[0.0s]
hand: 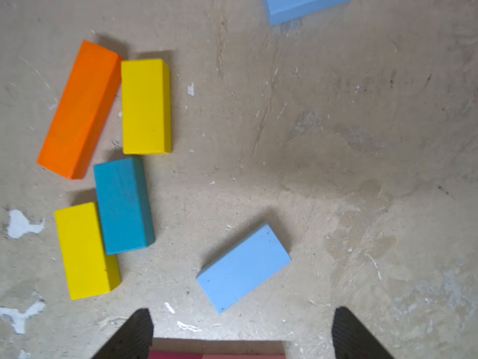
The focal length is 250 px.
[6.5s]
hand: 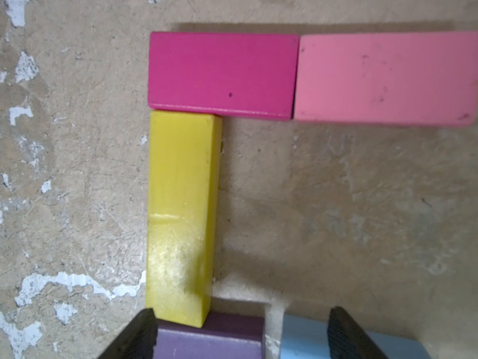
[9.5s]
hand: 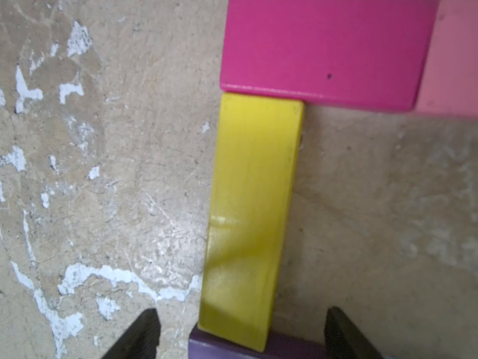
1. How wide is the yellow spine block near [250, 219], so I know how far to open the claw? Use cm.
2.9
